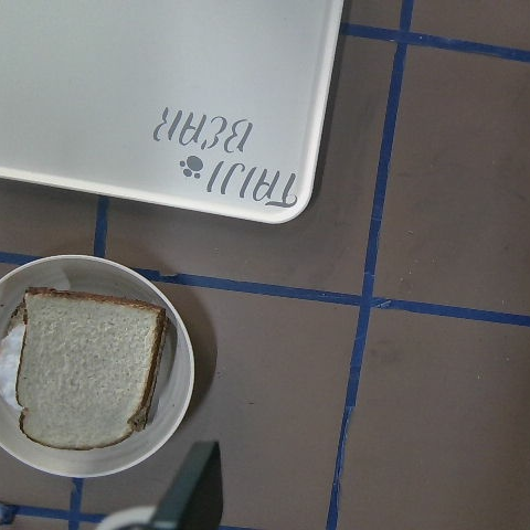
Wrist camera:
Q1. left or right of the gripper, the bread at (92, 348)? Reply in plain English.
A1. Left for the bread at (92, 348).

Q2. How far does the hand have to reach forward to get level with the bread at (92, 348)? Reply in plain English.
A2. Around 27.3 cm forward.

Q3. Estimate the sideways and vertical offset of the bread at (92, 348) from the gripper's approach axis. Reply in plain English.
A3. It's 22.0 cm left and 3.8 cm down.

